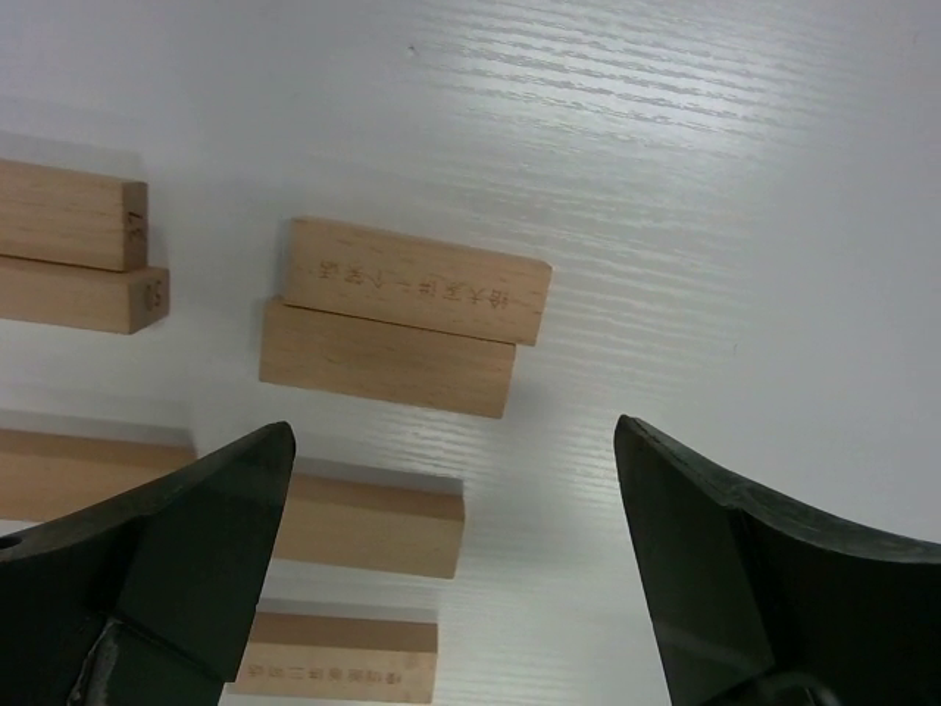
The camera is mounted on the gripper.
In this shot, the vertical image direction of the long block at (299, 655) with respect to the light-tan wood block at (66, 216) is down.
To place the light-tan wood block at (66, 216) at the long block at (299, 655), the robot would have to move it horizontally to the right in the image.
